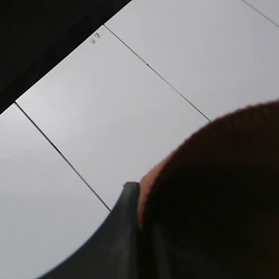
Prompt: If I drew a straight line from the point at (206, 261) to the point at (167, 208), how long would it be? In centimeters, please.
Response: Best guess: 3.0 centimeters.

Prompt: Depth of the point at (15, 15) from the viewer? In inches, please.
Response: 73.3 inches or so.

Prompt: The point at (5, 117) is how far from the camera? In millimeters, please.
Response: Somewhere near 896 millimeters.

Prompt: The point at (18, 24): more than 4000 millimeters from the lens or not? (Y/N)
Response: N

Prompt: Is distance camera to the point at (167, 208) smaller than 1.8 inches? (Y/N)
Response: N

